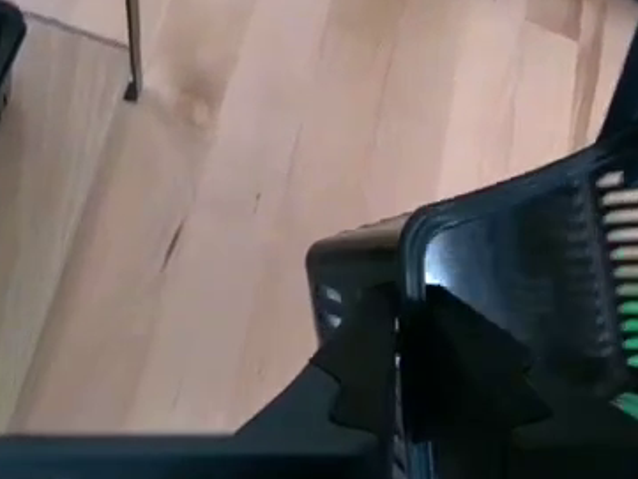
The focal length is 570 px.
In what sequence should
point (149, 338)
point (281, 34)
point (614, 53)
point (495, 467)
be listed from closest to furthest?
point (495, 467) < point (149, 338) < point (281, 34) < point (614, 53)

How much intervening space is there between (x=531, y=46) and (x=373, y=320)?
37.4 cm

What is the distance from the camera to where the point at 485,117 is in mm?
373

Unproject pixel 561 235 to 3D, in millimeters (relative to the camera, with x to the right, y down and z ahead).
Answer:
(78, -1, 179)

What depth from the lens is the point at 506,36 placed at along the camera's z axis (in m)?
0.392

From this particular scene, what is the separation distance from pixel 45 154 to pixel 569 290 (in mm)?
222

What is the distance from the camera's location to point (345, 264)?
132mm

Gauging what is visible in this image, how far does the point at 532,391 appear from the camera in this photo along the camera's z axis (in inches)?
2.58

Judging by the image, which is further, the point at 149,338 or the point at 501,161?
the point at 501,161

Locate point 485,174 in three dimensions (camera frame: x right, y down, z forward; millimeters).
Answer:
(109, -43, 364)

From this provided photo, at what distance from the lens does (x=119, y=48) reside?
27.1 cm

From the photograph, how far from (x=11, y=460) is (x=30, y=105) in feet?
0.844

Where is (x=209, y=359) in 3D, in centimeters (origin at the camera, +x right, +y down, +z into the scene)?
(-5.6, 6.1, 29.4)

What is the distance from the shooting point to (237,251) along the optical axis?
310mm

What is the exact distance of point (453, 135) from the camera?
1.192 ft

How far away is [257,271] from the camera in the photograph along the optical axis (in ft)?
1.019

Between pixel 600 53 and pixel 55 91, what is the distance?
0.377 meters

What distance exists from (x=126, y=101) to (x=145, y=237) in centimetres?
7.6

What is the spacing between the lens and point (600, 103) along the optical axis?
1.330 ft

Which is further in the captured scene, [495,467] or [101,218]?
[101,218]

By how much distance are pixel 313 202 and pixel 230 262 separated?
5.9 cm

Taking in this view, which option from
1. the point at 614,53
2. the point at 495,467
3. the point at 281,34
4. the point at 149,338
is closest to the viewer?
the point at 495,467

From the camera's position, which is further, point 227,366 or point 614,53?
point 614,53
